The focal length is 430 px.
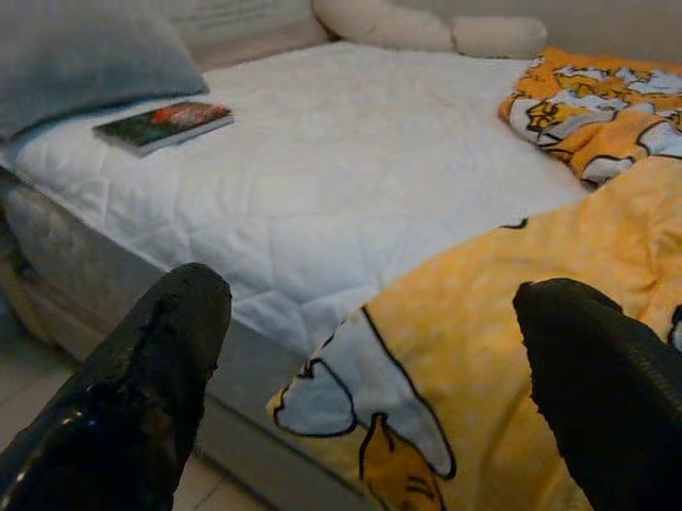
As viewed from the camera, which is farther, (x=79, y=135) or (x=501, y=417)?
(x=79, y=135)

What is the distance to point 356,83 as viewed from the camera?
3.331 ft

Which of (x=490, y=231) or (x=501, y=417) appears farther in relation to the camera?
(x=490, y=231)

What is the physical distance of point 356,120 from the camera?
790mm

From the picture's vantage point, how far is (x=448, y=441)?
367 millimetres

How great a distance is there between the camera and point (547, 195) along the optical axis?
21.48 inches

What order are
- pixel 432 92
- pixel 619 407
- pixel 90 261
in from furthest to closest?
pixel 432 92
pixel 90 261
pixel 619 407

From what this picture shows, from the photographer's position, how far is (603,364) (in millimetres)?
72

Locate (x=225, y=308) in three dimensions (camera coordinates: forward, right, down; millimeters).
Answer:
(99, -26, 13)

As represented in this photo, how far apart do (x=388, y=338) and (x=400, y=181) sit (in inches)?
10.21

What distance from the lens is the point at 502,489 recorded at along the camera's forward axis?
13.94 inches

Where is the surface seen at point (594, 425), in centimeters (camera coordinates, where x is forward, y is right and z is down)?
(7.4, 4.3, 2.9)

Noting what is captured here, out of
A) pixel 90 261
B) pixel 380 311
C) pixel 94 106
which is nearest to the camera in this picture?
pixel 380 311

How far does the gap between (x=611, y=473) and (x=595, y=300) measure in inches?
1.20

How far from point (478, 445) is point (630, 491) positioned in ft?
1.054

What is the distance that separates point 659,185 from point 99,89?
2.890 ft

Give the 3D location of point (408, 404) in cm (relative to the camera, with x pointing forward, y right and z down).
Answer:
(38.3, 6.1, 13.4)

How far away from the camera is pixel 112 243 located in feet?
1.901

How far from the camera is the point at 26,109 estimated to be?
0.726m

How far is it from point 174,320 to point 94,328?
85.8 cm

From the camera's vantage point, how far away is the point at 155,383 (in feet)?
0.208

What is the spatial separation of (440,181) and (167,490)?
560mm

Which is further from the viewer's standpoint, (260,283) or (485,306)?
(260,283)
